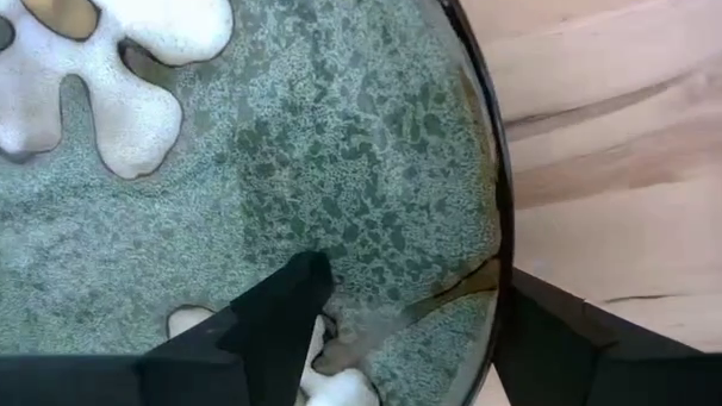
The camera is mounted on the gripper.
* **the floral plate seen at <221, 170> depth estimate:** 9 centimetres
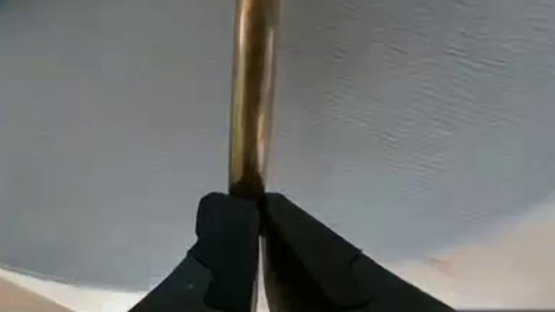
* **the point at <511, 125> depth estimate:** 12 centimetres
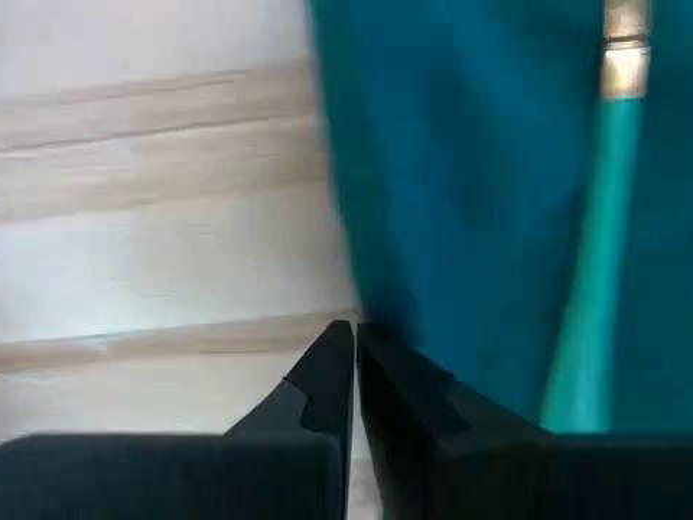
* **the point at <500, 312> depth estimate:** 11 centimetres
